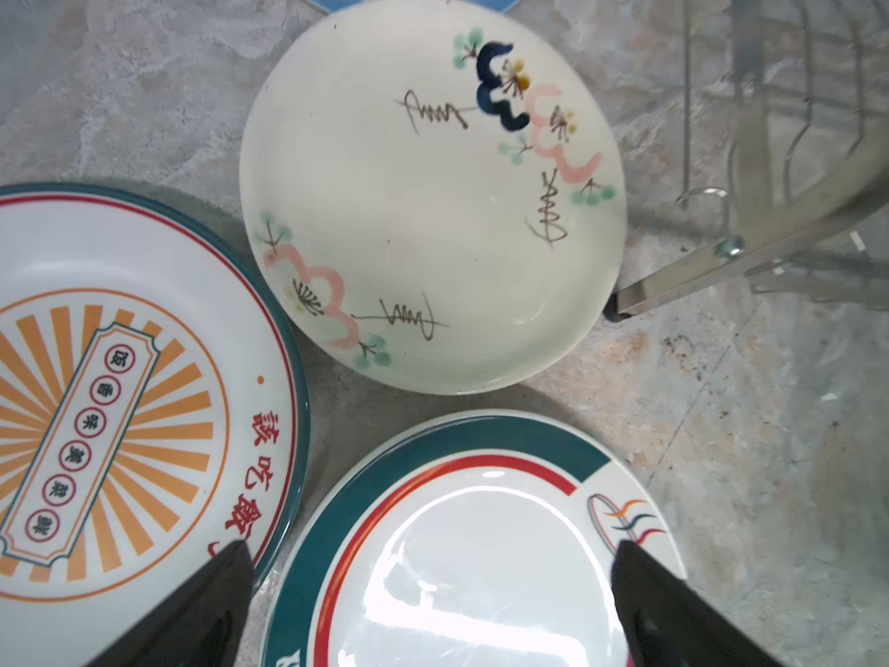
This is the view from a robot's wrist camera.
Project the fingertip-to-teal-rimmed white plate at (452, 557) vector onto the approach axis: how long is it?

The teal-rimmed white plate at (452, 557) is 6.1 cm ahead.

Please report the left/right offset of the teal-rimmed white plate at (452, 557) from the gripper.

About 1.2 cm right, I think.

